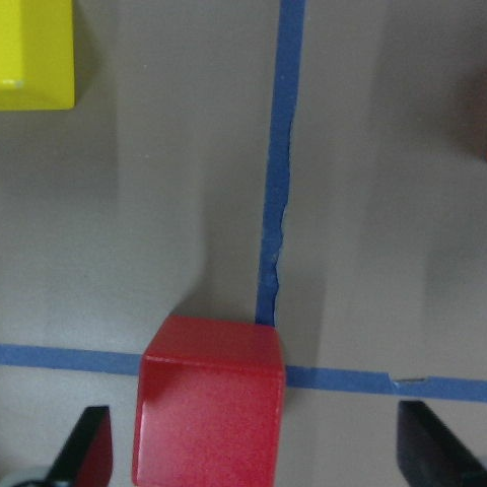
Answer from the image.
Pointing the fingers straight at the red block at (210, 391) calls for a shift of 14 mm left and 9 mm up.
